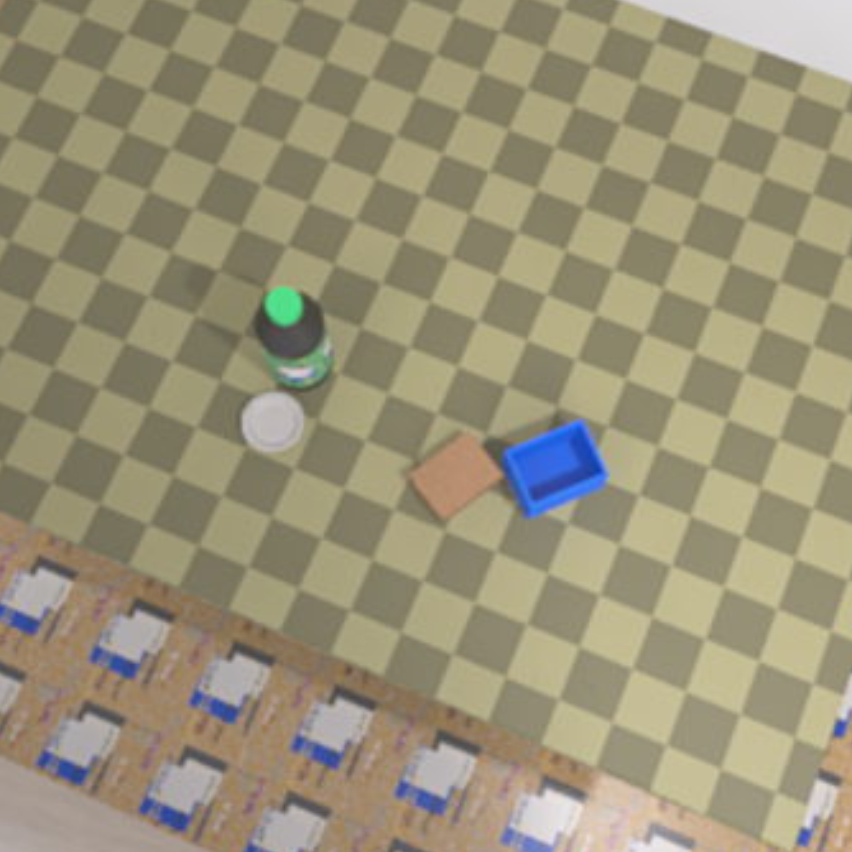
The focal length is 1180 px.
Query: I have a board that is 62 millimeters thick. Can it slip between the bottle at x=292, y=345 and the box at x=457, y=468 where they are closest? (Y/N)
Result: Y
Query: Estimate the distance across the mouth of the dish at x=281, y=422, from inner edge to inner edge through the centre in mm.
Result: 51 millimeters
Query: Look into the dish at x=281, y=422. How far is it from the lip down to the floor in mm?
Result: 8 millimeters
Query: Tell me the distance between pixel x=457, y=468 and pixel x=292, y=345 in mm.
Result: 193 millimeters
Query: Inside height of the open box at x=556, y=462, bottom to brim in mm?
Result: 46 millimeters
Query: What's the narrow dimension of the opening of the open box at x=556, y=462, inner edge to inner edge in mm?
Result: 51 millimeters
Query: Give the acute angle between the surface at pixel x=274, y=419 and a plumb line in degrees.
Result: 88 degrees
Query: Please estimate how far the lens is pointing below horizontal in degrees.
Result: 73 degrees
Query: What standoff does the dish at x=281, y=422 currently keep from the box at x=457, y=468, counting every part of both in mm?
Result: 111 millimeters
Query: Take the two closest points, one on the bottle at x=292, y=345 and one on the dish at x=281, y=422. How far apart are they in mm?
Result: 8 millimeters
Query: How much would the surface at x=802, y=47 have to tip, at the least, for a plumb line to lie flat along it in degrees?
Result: 1 degree
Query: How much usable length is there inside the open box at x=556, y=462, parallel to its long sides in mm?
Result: 72 millimeters
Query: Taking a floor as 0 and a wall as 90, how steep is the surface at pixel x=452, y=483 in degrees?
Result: 0 degrees
